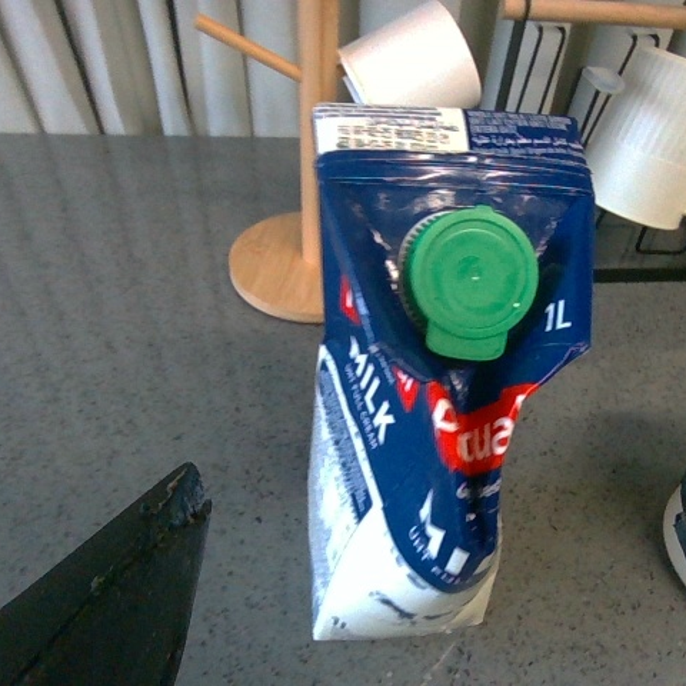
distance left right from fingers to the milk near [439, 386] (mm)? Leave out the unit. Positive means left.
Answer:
-3
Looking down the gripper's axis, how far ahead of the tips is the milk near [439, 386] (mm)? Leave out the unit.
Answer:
23
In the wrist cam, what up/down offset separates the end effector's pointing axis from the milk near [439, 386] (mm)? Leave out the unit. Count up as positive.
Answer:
+3
